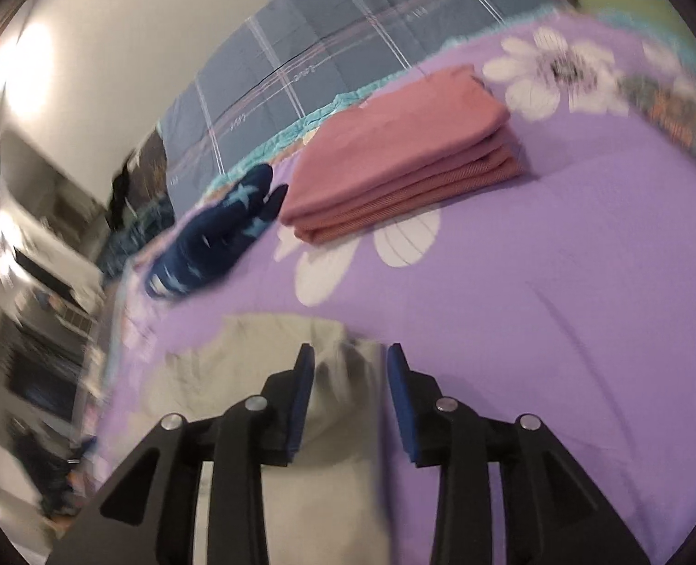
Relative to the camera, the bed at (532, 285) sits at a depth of 122 mm.
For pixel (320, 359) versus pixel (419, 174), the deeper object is pixel (419, 174).
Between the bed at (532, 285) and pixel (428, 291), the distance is 60 mm.
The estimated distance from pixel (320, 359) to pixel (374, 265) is 74 mm.
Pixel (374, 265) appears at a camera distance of 193 mm.
